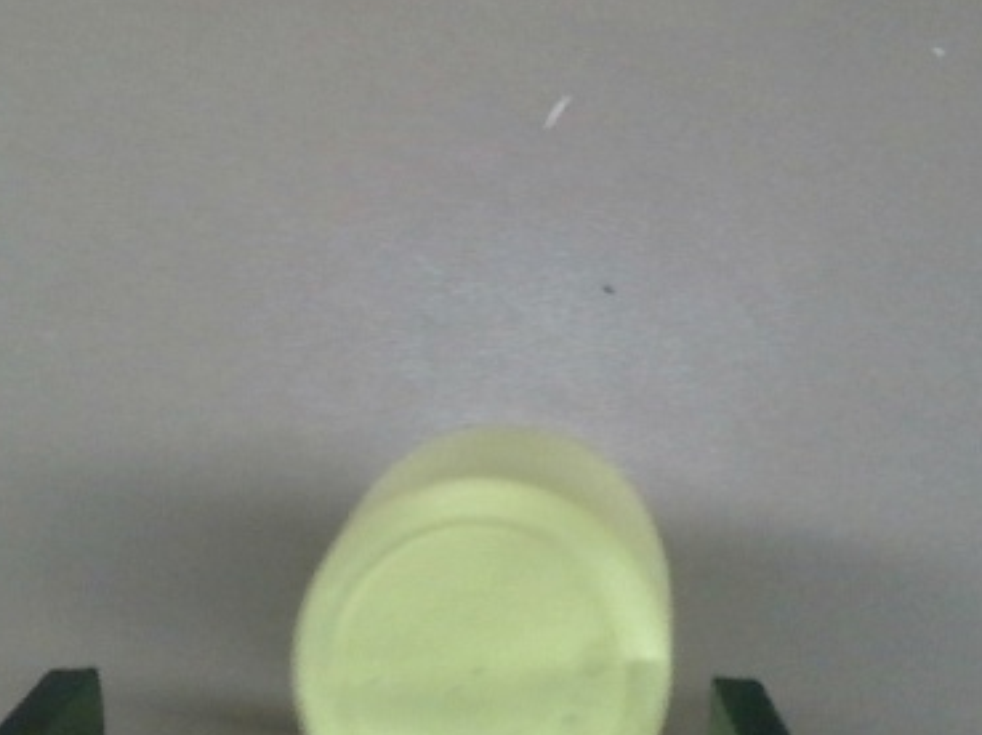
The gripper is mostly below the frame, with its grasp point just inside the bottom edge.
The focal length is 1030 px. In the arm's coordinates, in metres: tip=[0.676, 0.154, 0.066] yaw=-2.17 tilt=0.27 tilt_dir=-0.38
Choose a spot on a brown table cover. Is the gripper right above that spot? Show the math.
Brown table cover: at (477, 3)
Going straight down, the gripper lands at: (415, 704)
Offset right in the image: about 0.009 m
Offset up in the image: about 0.149 m
Image right, in the arm's axes = (cos(yaw), sin(yaw)) = (cos(-2.17), sin(-2.17)) = (-0.564, -0.826)
Image up, in the arm's axes = (-sin(yaw), cos(yaw)) = (0.826, -0.564)
Move = offset right * image right + offset up * image up = 0.009 * (-0.564, -0.826) + 0.149 * (0.826, -0.564) = (0.118, -0.091) m
Goal = tip + move = (0.676, 0.154) + (0.118, -0.091) = (0.794, 0.063) m
Distance to move = sqrt(0.118^2 + (-0.091)^2) = 0.149 m
Lined up (within 0.02 m)? 0.149 >= 0.02, so no
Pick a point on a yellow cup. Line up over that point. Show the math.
Yellow cup: at (483, 645)
Going straight down, the gripper lands at: (415, 704)
Offset right in the image: about 0.012 m
Offset up in the image: about 0.012 m
Image right, in the arm's axes = (cos(yaw), sin(yaw)) = (cos(-2.17), sin(-2.17)) = (-0.564, -0.826)
Image up, in the arm's axes = (-sin(yaw), cos(yaw)) = (0.826, -0.564)
Move = offset right * image right + offset up * image up = 0.012 * (-0.564, -0.826) + 0.012 * (0.826, -0.564) = (0.003, -0.017) m
Goal = tip + move = (0.676, 0.154) + (0.003, -0.017) = (0.679, 0.137) m
Distance to move = sqrt(0.003^2 + (-0.017)^2) = 0.017 m
Lined up before moving (within 0.02 m)? 0.017 < 0.02, so yes
